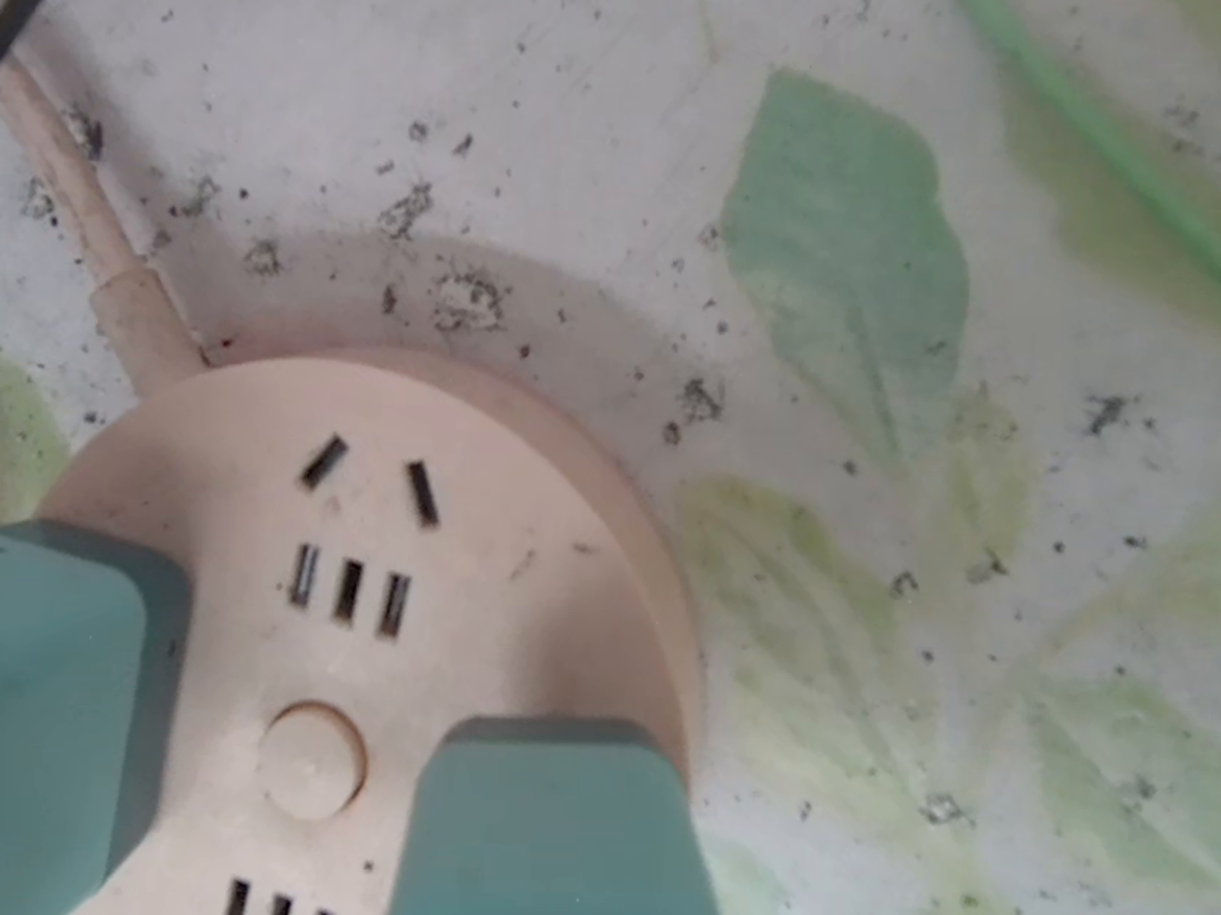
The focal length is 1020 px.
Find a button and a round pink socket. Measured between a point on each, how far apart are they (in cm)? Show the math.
Button: pixel (312, 760), depth ≈ 13.5 cm
Round pink socket: pixel (381, 494), depth ≈ 13.1 cm
Gap across the image ≈ 3.4 cm
Depth gap = 13.5 - 13.1 = 0.4 cm
Total distance = sqrt(gap across the image^2 + depth gap^2) = sqrt(3.4^2 + 0.4^2) = 3.4 cm
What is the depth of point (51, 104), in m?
0.162
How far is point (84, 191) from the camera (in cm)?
16.0
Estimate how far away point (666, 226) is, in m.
0.149
